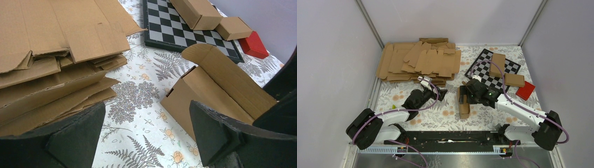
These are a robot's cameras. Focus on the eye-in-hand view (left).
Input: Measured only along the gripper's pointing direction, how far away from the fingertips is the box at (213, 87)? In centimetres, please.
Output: roughly 7.5 cm
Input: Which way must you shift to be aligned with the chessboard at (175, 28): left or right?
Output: right
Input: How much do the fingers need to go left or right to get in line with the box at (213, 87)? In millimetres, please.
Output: 109 mm right
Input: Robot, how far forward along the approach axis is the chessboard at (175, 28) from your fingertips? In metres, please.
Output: roughly 0.333 m
